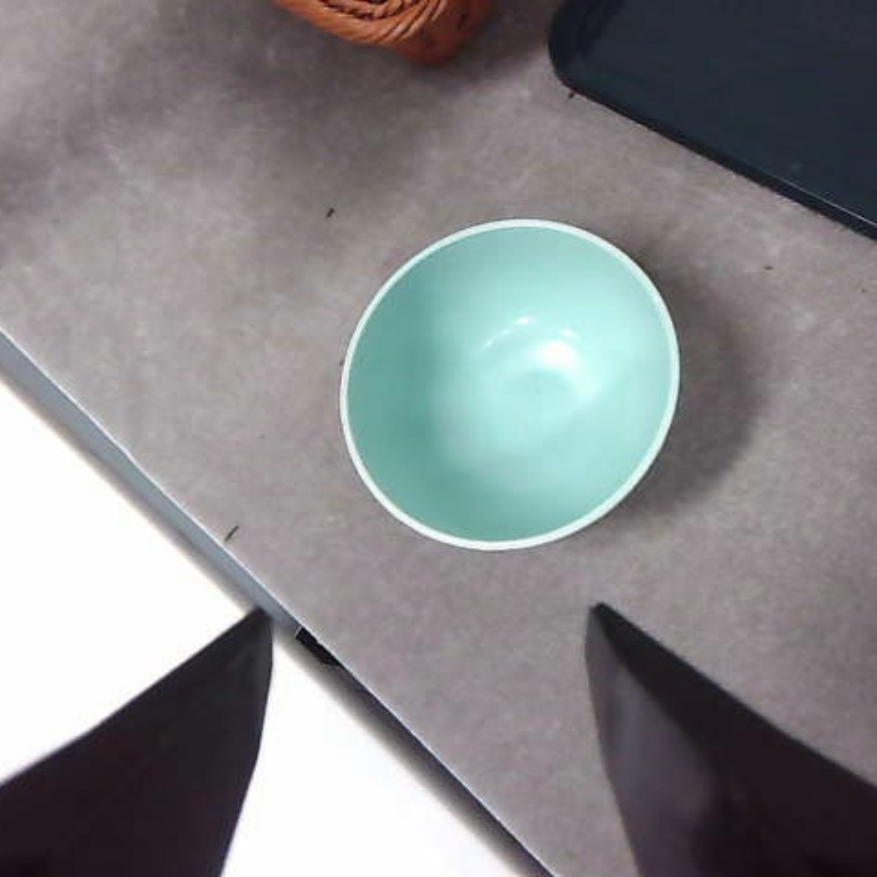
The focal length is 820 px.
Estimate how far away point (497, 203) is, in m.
0.366
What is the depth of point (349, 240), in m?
0.387
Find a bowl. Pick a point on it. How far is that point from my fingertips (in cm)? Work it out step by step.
Where the fingertips would meet: at (432, 633), depth ≈ 12.3 cm
Bowl: at (510, 369), depth ≈ 34.2 cm
Ahead = object depth − fingertip depth = 34.2 − 12.3 = 21.9 cm
Right of the fingertips ≈ 3.4 cm
Down from the fingertips ≈ -5.7 cm
Distance = √(ahead² + right² + down²) = √(21.9² + 3.4² + (-5.7)²) = 22.9 cm
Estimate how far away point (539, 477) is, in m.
0.324
